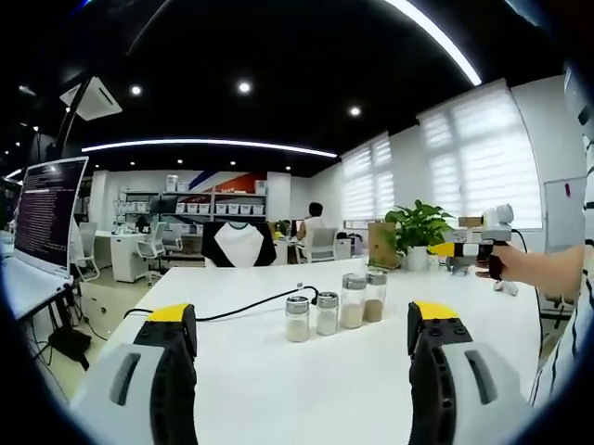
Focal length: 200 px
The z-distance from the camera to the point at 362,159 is 3.81 metres.
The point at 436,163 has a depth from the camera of 2.17 metres.
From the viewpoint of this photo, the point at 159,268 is 2.88 metres away.
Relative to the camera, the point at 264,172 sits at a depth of 5.46 metres.
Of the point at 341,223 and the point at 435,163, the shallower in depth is the point at 435,163.
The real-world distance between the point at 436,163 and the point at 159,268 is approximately 4.95 metres.
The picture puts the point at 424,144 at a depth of 2.33 metres.
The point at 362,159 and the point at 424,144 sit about 1.59 metres from each other.
